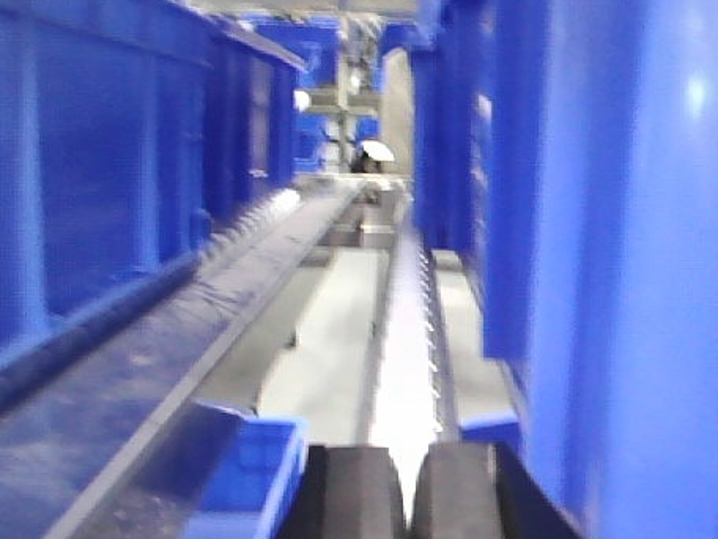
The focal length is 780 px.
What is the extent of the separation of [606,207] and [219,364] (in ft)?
0.704

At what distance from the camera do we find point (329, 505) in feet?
0.301

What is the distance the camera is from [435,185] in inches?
24.48

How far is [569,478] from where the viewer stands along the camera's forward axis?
0.675 feet

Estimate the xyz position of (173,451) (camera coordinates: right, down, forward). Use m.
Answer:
(-0.065, 0.064, 0.278)

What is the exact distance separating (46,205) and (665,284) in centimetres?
24.3

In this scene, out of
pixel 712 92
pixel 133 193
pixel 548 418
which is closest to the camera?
pixel 712 92

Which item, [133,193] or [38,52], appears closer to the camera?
[38,52]

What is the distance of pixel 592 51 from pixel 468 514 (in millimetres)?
129

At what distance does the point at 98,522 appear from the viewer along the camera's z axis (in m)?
0.221

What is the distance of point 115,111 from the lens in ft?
1.230

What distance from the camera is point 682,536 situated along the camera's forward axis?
0.602 feet

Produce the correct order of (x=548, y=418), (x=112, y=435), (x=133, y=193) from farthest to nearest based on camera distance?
(x=133, y=193) > (x=112, y=435) > (x=548, y=418)

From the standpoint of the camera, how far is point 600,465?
0.606 ft

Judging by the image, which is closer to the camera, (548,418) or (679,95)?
(679,95)

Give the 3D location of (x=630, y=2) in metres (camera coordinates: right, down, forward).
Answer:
(0.058, -0.057, 0.166)

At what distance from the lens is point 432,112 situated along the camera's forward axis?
59.2 centimetres

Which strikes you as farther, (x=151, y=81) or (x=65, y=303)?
(x=151, y=81)

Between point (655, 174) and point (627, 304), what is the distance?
29mm

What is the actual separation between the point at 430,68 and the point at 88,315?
343mm

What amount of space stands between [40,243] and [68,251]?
0.134ft

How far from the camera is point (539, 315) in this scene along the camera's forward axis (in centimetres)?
20.1

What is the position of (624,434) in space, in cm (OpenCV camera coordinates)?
(6.2, 3.8, 17.7)
